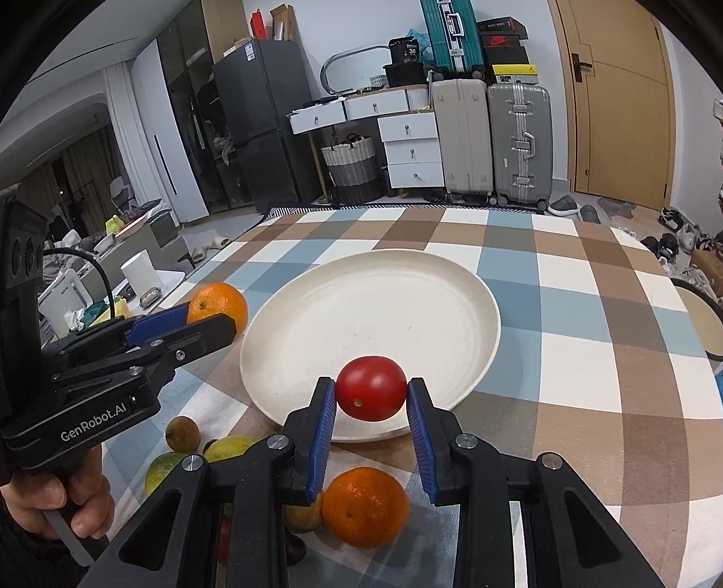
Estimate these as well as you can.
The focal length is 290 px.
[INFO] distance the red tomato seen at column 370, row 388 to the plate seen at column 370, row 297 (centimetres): 17.5
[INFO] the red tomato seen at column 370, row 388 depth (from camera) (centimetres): 11.5
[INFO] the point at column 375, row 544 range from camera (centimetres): 9.8
